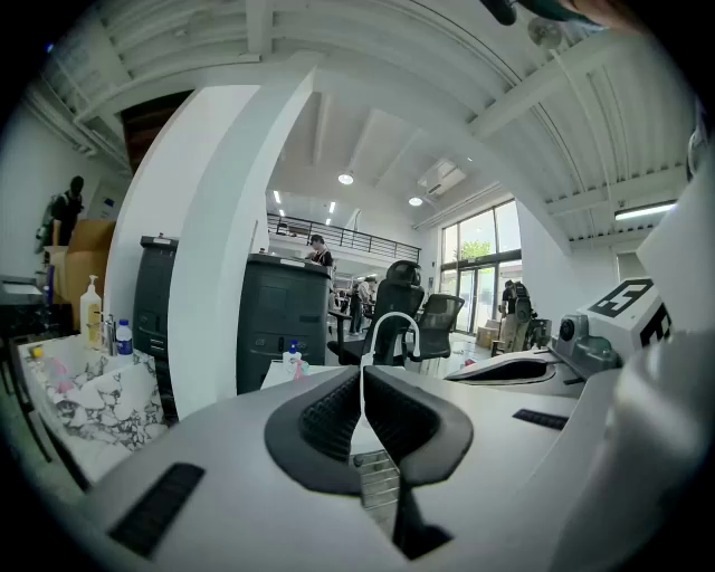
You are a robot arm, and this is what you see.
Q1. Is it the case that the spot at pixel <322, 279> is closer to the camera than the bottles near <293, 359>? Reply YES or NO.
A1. NO

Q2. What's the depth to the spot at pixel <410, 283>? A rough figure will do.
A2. Maybe 107 cm.

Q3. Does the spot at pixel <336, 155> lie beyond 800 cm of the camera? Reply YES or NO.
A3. NO

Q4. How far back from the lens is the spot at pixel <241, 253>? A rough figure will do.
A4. About 61 cm from the camera.

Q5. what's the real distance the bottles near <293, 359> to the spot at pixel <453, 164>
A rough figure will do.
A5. The distance is about 555 cm.

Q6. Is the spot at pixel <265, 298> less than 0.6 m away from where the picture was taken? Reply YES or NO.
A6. NO

